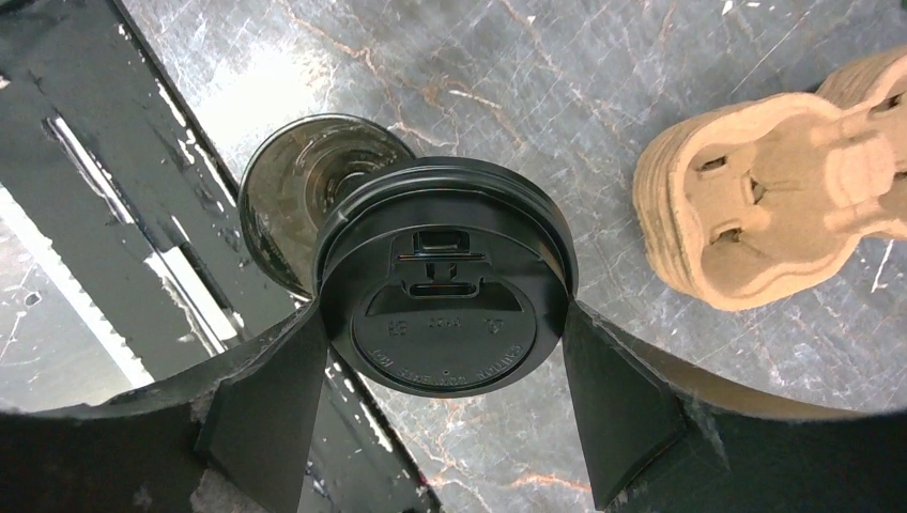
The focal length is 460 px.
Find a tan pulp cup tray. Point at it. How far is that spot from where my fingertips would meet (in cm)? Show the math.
Where the fingertips would meet: pixel (446, 310), depth ≈ 15.0 cm
Tan pulp cup tray: pixel (769, 181), depth ≈ 27.1 cm
Forward = object depth − fingertip depth = 27.1 − 15.0 = 12.1 cm
Right of the fingertips ≈ 19.0 cm
Down from the fingertips ≈ -6.2 cm
Straight-line distance = √(forward² + right² + down²) = √(12.1² + 19.0² + (-6.2)²) = 23.4 cm
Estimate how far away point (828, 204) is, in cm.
25.1
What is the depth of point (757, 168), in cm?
27.6
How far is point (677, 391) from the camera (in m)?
0.077
